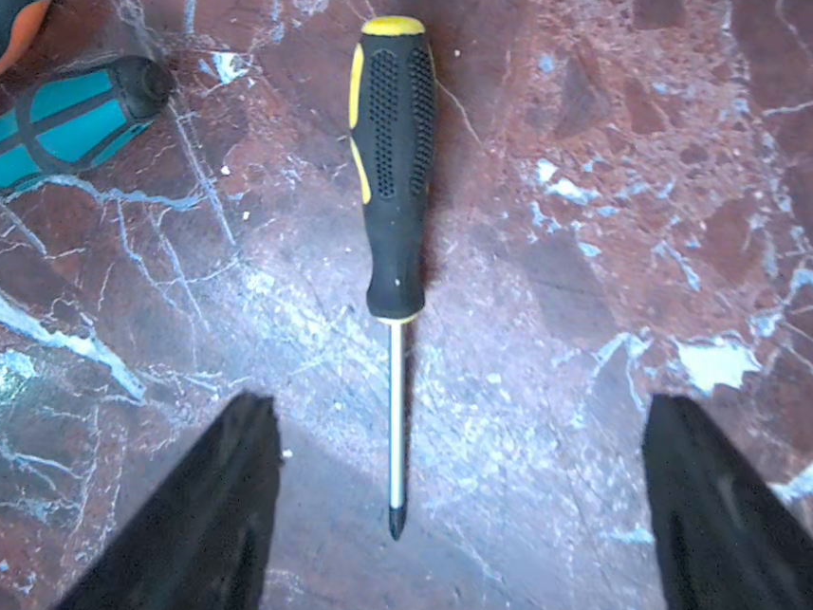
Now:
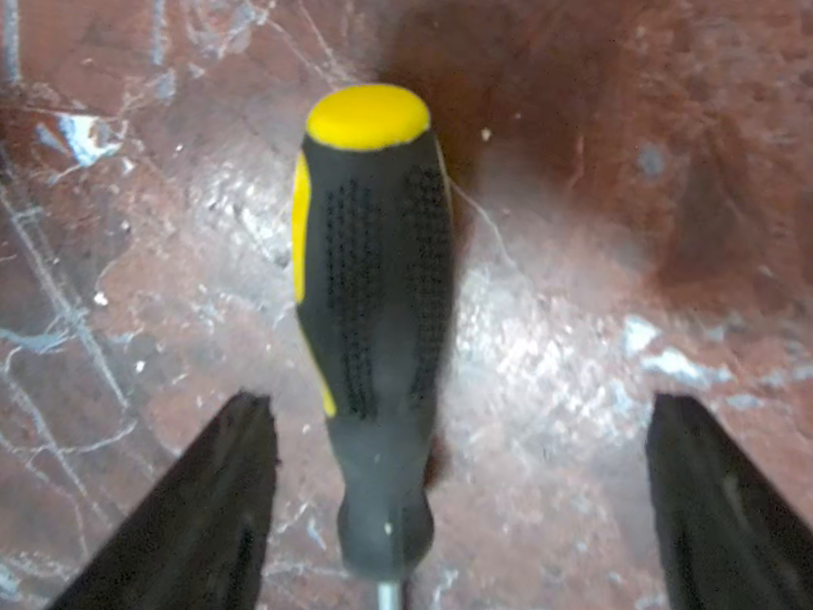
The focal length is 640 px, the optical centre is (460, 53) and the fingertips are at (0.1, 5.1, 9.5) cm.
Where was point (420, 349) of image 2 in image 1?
[418, 152]
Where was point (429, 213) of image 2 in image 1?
[422, 73]
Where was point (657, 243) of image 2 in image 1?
[553, 112]
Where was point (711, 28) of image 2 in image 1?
out of view
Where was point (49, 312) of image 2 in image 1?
[192, 182]
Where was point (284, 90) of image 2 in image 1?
[345, 32]
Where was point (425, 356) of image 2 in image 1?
[421, 160]
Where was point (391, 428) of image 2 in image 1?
[401, 202]
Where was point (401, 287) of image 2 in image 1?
[408, 111]
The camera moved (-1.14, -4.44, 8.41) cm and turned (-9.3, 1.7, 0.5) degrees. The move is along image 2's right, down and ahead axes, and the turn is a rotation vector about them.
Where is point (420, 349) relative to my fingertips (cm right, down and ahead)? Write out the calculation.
Same point in image 1: (418, 152)
Lens distortion: small
With the camera's turn undone = (418, 152) rotated by (9.3, -1.7, -0.5) degrees = (400, 48)
Disparity in y = 48 − 349 = -301 px
Pixels from centre = 48 − 53 = -5 px
Depth = (focal length × move down − pixels from centre × move ahead) / disparity = (640 × (-4.44) − (-5) × 8.41) / (-301) = (-2841.6 − (-42.05)) / (-301) = -2799.55 / (-301) = 9.3 cm
Right of the camera ≈ -0.6 cm
Down from the camera ≈ 4.0 cm
From the fingertips = (right, down, depth) − fingertips = (-0.6, 4.0, 9.3) − (0.1, 5.1, 9.5) = (-0.7, -1.1, -0.2) cm
Between the fingers? maybe
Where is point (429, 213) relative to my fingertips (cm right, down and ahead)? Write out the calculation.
Same point in image 1: (422, 73)
Lens distortion: small
With the camera's turn undone = (422, 73) rotated by (9.3, -1.7, -0.5) degrees = (402, -31)
Disparity in y = -31 − 213 = -244 px
Pixels from centre = -31 − 53 = -84 px
Depth = (focal length × move down − pixels from centre × move ahead) / disparity = (640 × (-4.44) − (-84) × 8.41) / (-244) = (-2841.6 − (-706.44)) / (-244) = -2135.16 / (-244) = 8.8 cm
Right of the camera ≈ -0.4 cm
Down from the camera ≈ 2.0 cm
From the fingertips = (right, down, depth) − fingertips = (-0.4, 2.0, 8.8) − (0.1, 5.1, 9.5) = (-0.5, -3.1, -0.7) cm
Between the fingers? no
